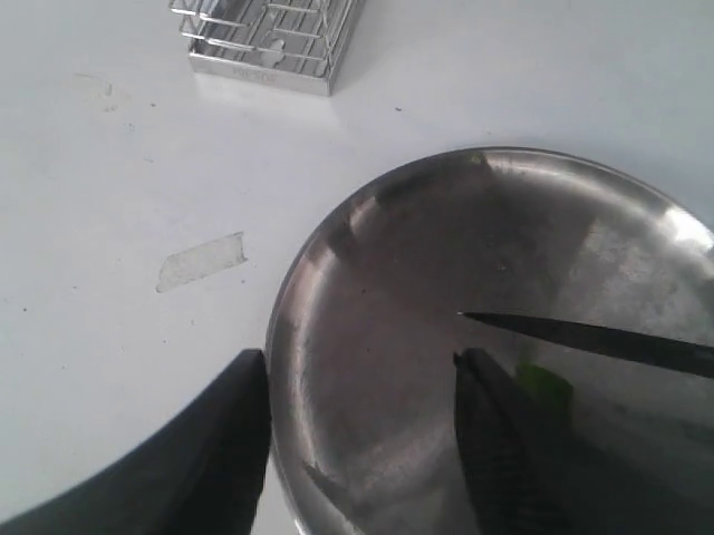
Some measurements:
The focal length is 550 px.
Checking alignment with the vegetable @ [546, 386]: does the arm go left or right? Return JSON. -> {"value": "right"}
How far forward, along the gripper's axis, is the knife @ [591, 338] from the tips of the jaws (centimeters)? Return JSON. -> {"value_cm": 14.5}
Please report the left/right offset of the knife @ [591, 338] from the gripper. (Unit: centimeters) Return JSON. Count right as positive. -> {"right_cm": 11.8}
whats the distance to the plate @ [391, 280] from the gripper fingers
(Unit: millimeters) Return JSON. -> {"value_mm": 176}
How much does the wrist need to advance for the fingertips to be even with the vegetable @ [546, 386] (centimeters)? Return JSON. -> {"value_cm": 11.7}
